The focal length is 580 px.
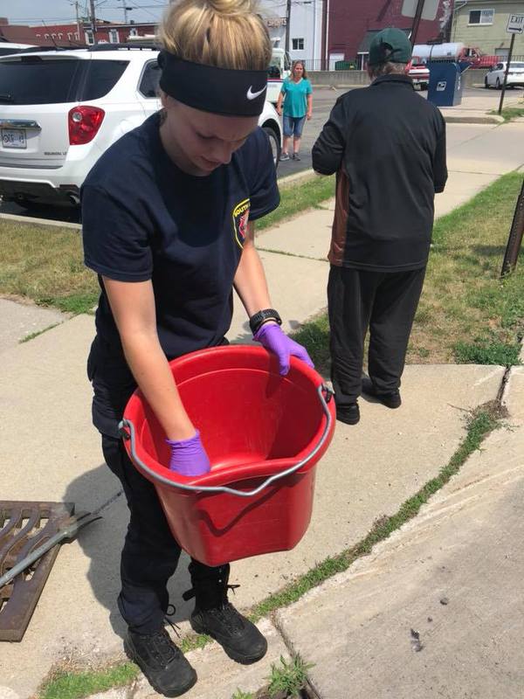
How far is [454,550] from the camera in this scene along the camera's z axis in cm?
236

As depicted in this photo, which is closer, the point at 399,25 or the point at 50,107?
the point at 50,107

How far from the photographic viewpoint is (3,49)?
10117 mm

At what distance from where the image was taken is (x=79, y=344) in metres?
3.99

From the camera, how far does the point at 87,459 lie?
2.90 meters

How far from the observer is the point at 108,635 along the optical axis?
6.72 ft

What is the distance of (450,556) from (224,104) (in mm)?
1933

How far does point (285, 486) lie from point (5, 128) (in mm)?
6144

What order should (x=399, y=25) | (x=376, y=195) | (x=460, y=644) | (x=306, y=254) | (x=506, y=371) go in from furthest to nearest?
(x=399, y=25) → (x=306, y=254) → (x=506, y=371) → (x=376, y=195) → (x=460, y=644)

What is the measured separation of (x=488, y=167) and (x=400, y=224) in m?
8.46

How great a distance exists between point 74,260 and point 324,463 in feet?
11.3

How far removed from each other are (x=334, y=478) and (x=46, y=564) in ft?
4.28

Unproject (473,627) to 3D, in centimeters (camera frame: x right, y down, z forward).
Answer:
(74, 97, 204)

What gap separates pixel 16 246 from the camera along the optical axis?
18.9ft

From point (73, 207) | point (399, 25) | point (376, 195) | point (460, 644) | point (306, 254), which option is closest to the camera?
point (460, 644)

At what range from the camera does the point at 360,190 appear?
292 cm

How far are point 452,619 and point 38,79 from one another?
625 cm

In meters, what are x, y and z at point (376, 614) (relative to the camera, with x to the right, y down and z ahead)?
(0.41, 0.95, 2.10)

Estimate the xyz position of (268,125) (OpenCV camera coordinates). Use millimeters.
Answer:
(103, -3528, 9203)

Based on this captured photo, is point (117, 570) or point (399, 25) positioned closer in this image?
point (117, 570)

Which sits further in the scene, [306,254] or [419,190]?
[306,254]

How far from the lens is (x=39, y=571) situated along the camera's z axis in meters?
2.25

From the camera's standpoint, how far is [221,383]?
1796 millimetres
